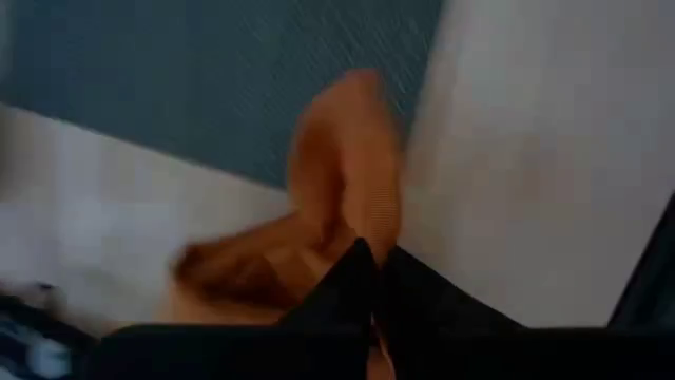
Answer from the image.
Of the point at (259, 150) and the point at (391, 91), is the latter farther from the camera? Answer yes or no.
no
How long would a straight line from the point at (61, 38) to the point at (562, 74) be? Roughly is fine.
0.37 m
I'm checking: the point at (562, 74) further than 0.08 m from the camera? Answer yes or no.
yes
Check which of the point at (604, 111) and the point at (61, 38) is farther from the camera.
the point at (61, 38)
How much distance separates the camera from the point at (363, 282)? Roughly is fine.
0.07 m
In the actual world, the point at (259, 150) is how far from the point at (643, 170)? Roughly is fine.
0.23 m
